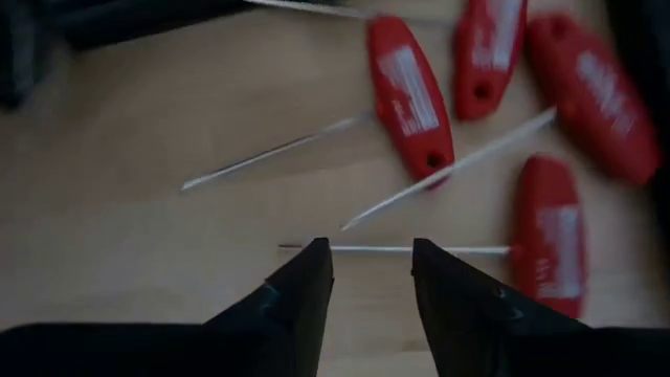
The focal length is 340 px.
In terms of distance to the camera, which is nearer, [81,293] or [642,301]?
[642,301]

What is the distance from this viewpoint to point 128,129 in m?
0.175

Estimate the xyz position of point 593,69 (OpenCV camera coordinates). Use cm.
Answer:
(9.9, -4.7, 13.1)

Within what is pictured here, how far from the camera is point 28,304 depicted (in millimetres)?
178

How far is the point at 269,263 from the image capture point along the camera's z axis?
0.161 m

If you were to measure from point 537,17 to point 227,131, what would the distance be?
0.474ft

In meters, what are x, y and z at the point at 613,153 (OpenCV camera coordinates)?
(0.106, -0.014, 0.130)

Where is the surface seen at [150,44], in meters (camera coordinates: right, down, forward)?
(-0.098, -0.076, 0.175)

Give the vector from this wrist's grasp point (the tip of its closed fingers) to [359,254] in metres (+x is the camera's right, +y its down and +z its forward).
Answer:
(-0.001, 0.011, 0.046)

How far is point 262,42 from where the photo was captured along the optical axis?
6.56 inches

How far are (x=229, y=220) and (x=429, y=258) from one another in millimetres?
108

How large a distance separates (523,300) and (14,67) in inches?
9.18

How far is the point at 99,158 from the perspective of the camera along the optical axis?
176 millimetres

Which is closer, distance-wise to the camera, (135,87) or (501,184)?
(501,184)

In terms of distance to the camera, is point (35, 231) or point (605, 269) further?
point (35, 231)

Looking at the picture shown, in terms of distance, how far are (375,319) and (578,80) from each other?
12.9 cm

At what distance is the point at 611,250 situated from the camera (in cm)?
14.0

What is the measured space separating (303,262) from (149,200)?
124 mm

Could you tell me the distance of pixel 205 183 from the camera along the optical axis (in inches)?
6.58

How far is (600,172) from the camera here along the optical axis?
0.465 ft

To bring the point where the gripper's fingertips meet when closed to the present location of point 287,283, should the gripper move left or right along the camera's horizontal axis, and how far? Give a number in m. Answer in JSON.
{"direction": "left", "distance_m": 0.021}

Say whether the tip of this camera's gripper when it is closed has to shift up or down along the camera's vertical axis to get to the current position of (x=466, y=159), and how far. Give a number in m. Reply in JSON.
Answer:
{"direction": "up", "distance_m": 0.032}

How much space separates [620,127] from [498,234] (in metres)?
0.060

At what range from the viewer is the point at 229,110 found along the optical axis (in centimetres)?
16.7

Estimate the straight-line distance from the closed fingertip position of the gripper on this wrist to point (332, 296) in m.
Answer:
0.057
